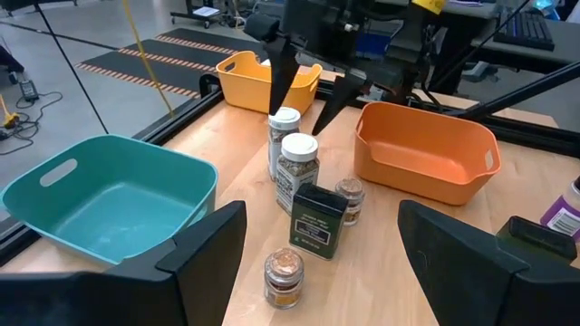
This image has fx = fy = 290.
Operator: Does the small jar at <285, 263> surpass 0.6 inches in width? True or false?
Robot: True.
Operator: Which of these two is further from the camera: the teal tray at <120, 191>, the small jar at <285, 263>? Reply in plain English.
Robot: My answer is the teal tray.
